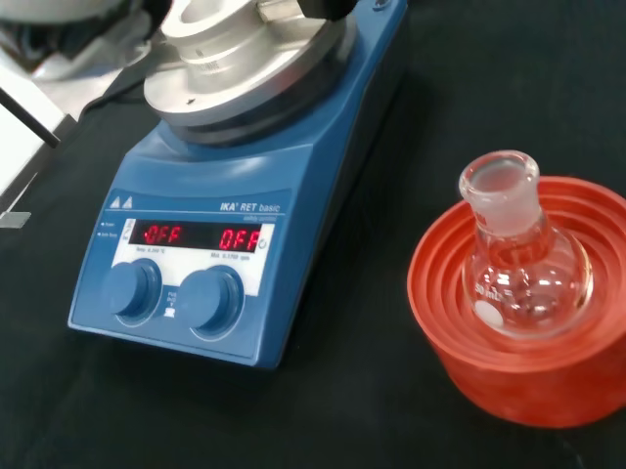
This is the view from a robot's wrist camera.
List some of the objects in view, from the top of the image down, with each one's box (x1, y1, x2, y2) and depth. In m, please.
1. blue hotplate stirrer: [68, 0, 407, 368]; 0.339 m
2. clear glass flask: [460, 150, 593, 338]; 0.228 m
3. red flask stand: [408, 177, 626, 428]; 0.213 m

